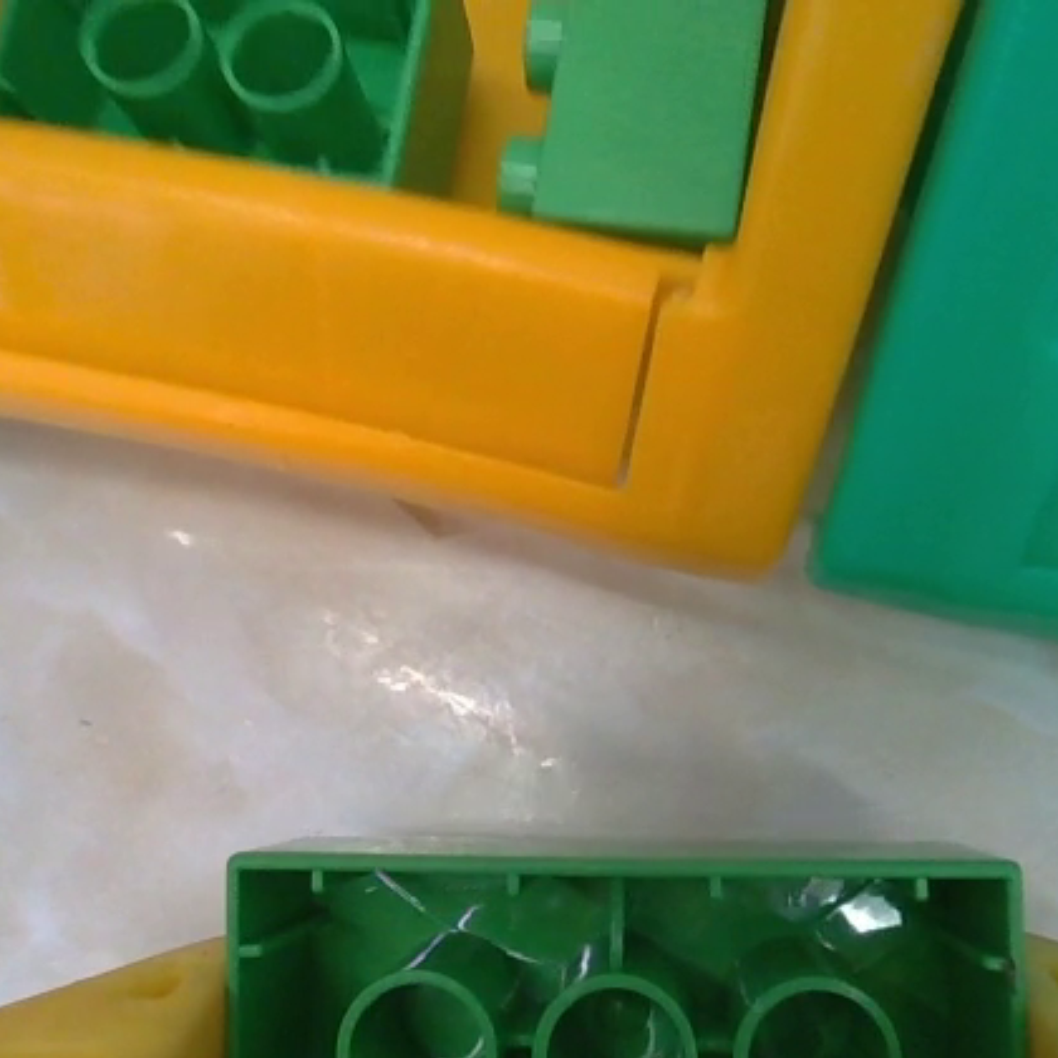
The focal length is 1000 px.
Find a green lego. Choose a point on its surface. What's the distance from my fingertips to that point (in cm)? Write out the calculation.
Where the fingertips would meet: at (598, 989), depth ~ 9.3 cm
Green lego: at (477, 1031), depth ~ 8.5 cm
Forward = object depth - fingertip depth = 8.5 - 9.3 = -0.8 cm
Right of the fingertips ~ -1.0 cm
Down from the fingertips ~ 0.0 cm
Distance = sqrt(forward**2 + right**2 + down**2) = sqrt((-0.8)**2 + (-1.0)**2 + 0.0**2) = 1.3 cm
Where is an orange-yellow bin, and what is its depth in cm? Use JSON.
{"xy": [432, 351], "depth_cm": 8.6}
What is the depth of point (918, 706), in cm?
11.5
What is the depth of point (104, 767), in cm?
12.1
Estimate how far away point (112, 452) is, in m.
0.128
